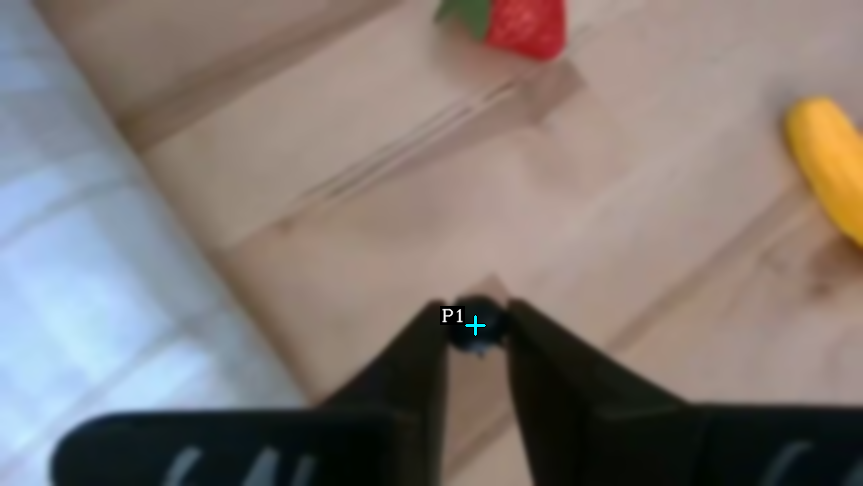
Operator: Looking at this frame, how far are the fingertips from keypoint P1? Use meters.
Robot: 0.006 meters.
